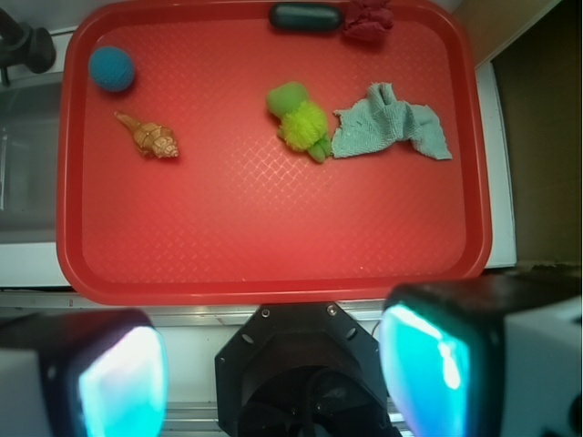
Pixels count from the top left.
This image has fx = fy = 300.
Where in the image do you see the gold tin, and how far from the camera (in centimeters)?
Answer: Not visible
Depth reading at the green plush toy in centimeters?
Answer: 26.7 cm
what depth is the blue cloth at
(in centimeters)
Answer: 27.3 cm
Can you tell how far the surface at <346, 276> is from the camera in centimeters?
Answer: 28.2 cm
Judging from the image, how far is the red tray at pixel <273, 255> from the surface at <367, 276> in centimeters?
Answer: 9.1 cm
